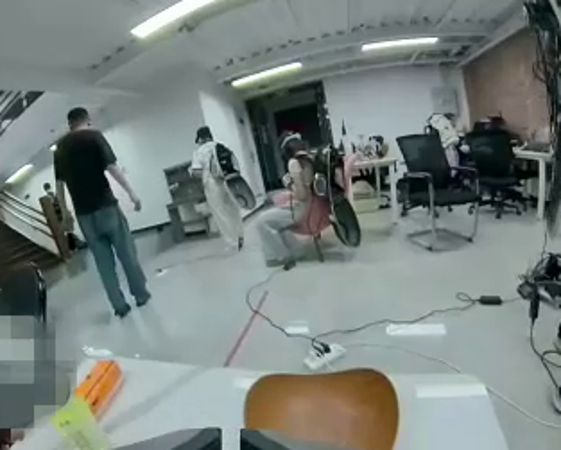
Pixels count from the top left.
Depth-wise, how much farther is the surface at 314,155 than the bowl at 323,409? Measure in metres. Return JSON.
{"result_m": 1.82}

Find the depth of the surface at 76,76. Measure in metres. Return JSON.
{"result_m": 2.85}

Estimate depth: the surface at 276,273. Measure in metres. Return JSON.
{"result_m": 2.26}

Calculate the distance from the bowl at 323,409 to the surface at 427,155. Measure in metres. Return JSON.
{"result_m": 2.55}

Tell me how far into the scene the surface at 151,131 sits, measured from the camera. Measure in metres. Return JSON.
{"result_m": 4.45}

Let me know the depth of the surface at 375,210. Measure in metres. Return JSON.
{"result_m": 4.02}

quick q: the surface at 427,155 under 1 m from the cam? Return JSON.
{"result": false}

